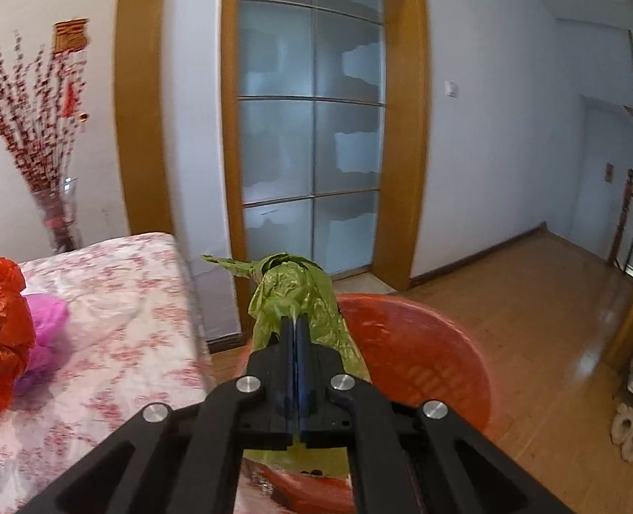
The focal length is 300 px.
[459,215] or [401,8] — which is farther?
[459,215]

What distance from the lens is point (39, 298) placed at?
0.23m

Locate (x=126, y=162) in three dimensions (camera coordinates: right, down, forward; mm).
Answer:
(-604, -306, 782)

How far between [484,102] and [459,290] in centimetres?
126.8

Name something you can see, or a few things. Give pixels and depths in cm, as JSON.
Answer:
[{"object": "red basket", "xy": [441, 348], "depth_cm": 35.3}, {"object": "green bag", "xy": [290, 285], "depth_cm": 14.0}]

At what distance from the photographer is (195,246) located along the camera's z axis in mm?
1041

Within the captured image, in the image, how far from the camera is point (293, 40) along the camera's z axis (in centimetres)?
114.3

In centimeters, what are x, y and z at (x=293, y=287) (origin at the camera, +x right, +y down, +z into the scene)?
(-1.1, 1.4, 13.9)

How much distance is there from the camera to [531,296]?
1721mm

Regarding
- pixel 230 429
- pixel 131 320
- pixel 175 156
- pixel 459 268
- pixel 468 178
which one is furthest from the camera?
pixel 459 268

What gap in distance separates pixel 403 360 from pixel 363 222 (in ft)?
4.78

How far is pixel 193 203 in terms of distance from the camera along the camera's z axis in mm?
973

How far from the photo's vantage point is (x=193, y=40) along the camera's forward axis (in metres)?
0.73

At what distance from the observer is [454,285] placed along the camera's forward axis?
1.86 m

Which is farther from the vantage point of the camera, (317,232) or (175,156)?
(317,232)

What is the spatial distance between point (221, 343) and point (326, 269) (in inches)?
31.31

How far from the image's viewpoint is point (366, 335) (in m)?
0.41

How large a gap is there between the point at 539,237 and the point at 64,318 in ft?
12.69
